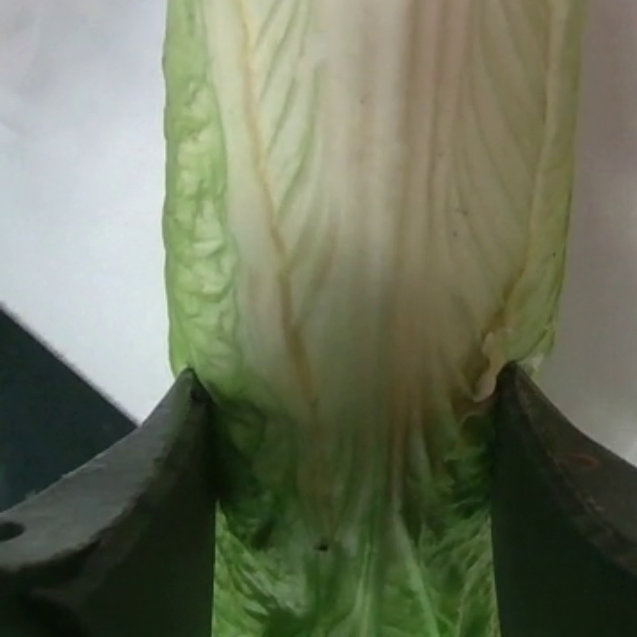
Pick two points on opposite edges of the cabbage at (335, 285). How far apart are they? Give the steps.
Physical size ≈ 6.7 cm
Edges: (166, 285), (562, 287)
Size in pixels = √((562 − 166)² + (287 − 285)²) = 396 px
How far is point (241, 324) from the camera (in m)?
0.119
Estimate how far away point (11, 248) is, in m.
0.320
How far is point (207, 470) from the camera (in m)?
0.102
